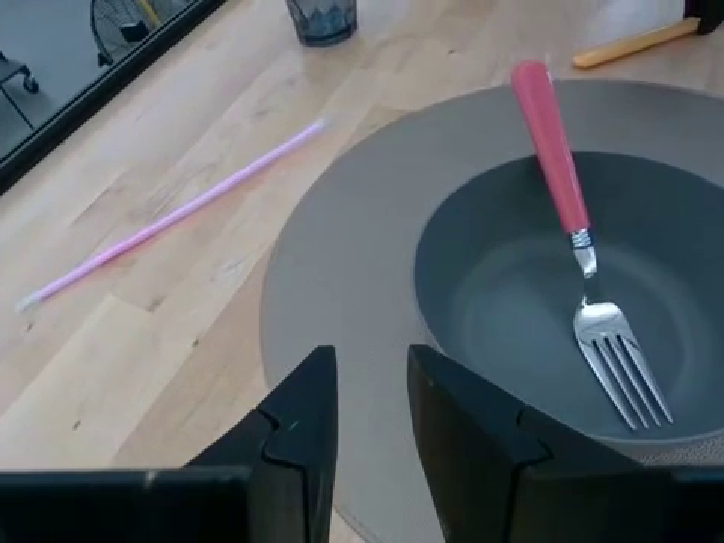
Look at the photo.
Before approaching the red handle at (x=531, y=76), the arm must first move 9.9 cm right and 6.8 cm up.
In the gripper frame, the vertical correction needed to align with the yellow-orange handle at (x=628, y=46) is 9.8 cm up.
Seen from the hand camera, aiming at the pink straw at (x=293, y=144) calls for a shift up.
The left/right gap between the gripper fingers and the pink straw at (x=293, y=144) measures 3.6 cm left.
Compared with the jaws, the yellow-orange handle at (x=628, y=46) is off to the right.
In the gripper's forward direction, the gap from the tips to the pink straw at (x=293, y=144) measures 33.3 cm.
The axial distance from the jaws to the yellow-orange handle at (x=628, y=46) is 33.6 cm.
